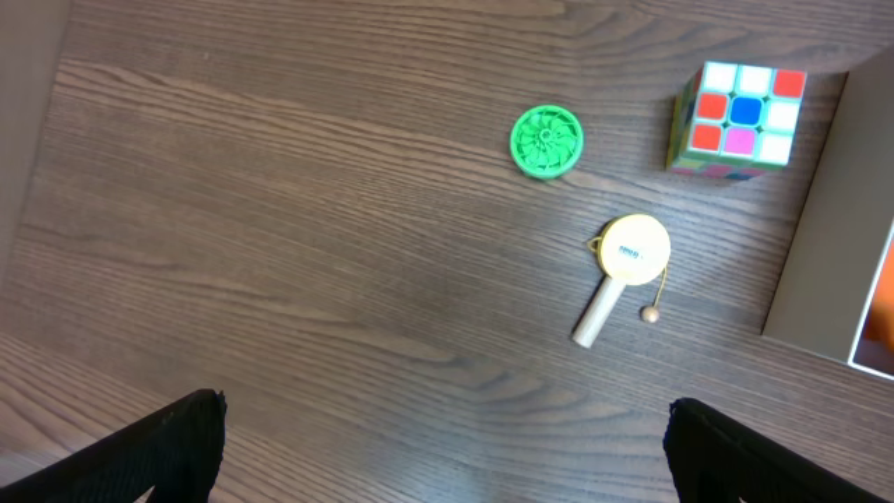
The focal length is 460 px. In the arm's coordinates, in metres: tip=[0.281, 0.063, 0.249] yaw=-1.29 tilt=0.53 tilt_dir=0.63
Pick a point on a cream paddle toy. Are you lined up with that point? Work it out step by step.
Cream paddle toy: at (632, 246)
Spot straight below the gripper: (512, 311)
Gap right in the picture: about 0.083 m
Gap up in the picture: about 0.049 m
Picture right, in the arm's axes = (cos(yaw), sin(yaw)) = (cos(-1.29), sin(-1.29)) = (0.277, -0.961)
Picture up, in the arm's axes = (-sin(yaw), cos(yaw)) = (0.961, 0.277)
Move = gap right * picture right + gap up * picture up = 0.083 * (0.277, -0.961) + 0.049 * (0.961, 0.277) = (0.070, -0.066) m
New position = tip + move = (0.281, 0.063) + (0.070, -0.066) = (0.351, -0.003) m
Length of the move = sqrt(0.070^2 + (-0.066)^2) = 0.096 m
Lined up (within 0.02 m)? 0.096 >= 0.02, so no
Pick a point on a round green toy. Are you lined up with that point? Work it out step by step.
Round green toy: at (548, 132)
Spot straight below the gripper: (512, 311)
Gap right in the picture: about 0.026 m
Gap up in the picture: about 0.130 m
Picture right, in the arm's axes = (cos(yaw), sin(yaw)) = (cos(-1.29), sin(-1.29)) = (0.277, -0.961)
Picture up, in the arm's axes = (-sin(yaw), cos(yaw)) = (0.961, 0.277)
Move = gap right * picture right + gap up * picture up = 0.026 * (0.277, -0.961) + 0.130 * (0.961, 0.277) = (0.132, 0.011) m
New position = tip + move = (0.281, 0.063) + (0.132, 0.011) = (0.413, 0.074) m
Length of the move = sqrt(0.132^2 + 0.011^2) = 0.132 m
Lined up (within 0.02 m)? 0.132 >= 0.02, so no
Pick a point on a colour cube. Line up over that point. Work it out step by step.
Colour cube: at (736, 106)
Spot straight below the gripper: (512, 311)
Gap right in the picture: about 0.135 m
Gap up in the picture: about 0.131 m
Picture right, in the arm's axes = (cos(yaw), sin(yaw)) = (cos(-1.29), sin(-1.29)) = (0.277, -0.961)
Picture up, in the arm's axes = (-sin(yaw), cos(yaw)) = (0.961, 0.277)
Move = gap right * picture right + gap up * picture up = 0.135 * (0.277, -0.961) + 0.131 * (0.961, 0.277) = (0.163, -0.093) m
New position = tip + move = (0.281, 0.063) + (0.163, -0.093) = (0.444, -0.030) m
Length of the move = sqrt(0.163^2 + (-0.093)^2) = 0.188 m
Lined up before moving (within 0.02 m)? 0.188 >= 0.02, so no
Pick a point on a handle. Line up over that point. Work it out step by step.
Handle: at (609, 291)
Spot straight below the gripper: (512, 311)
Gap right in the picture: about 0.069 m
Gap up in the picture: about 0.018 m
Picture right, in the arm's axes = (cos(yaw), sin(yaw)) = (cos(-1.29), sin(-1.29)) = (0.277, -0.961)
Picture up, in the arm's axes = (-sin(yaw), cos(yaw)) = (0.961, 0.277)
Move = gap right * picture right + gap up * picture up = 0.069 * (0.277, -0.961) + 0.018 * (0.961, 0.277) = (0.036, -0.061) m
New position = tip + move = (0.281, 0.063) + (0.036, -0.061) = (0.317, 0.002) m
Length of the move = sqrt(0.036^2 + (-0.061)^2) = 0.071 m
Lined up before moving (within 0.02 m)? 0.071 >= 0.02, so no
